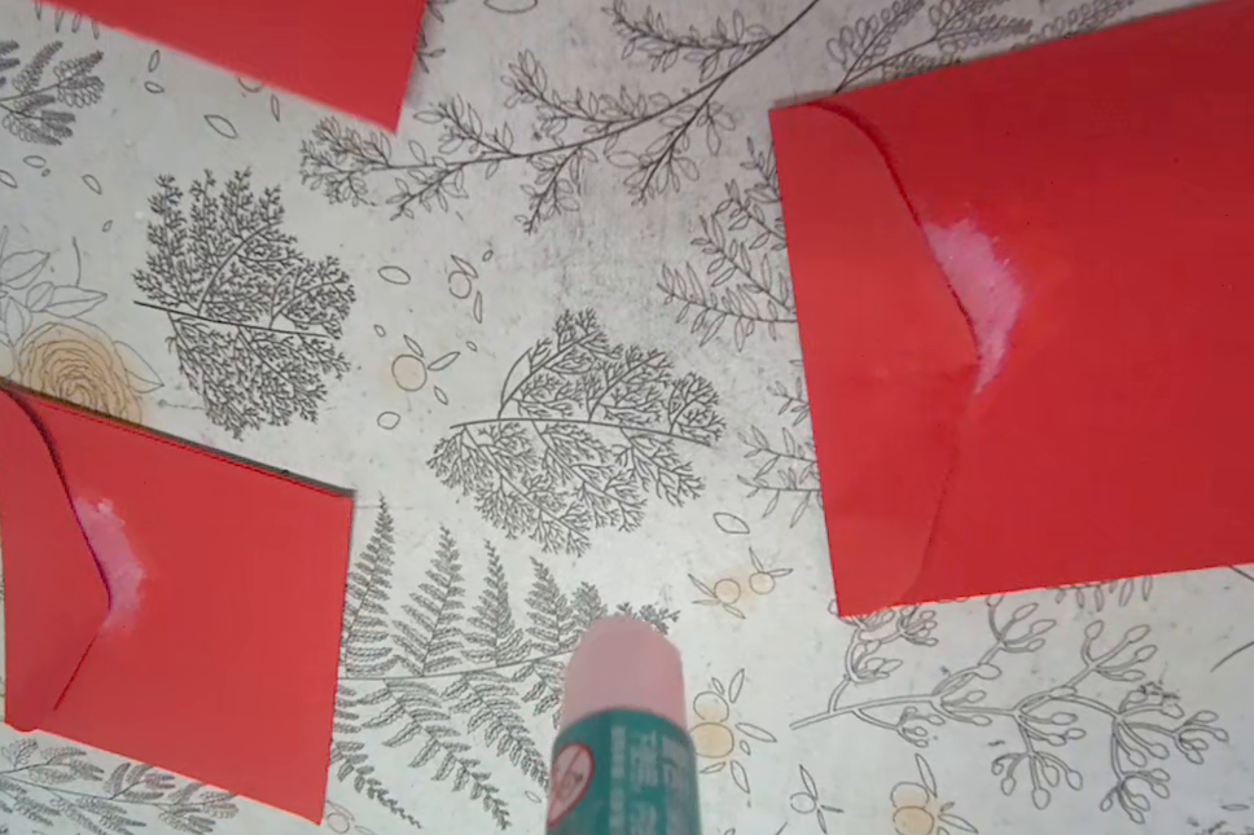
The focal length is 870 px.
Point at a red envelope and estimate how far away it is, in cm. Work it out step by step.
Location: (1077, 219)
Edge pixels: (1074, 38), (1147, 573)
Size in pixels = sqrt((1147 - 1074)^2 + (573 - 38)^2) = 540 px
True size: about 11.5 cm
Distance from the camera = focal length * true size / size in pixels = 870 * 11.5 / 540 = 18.5 cm
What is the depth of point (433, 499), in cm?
23.3
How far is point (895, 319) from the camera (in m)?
0.196
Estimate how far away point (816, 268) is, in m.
0.195
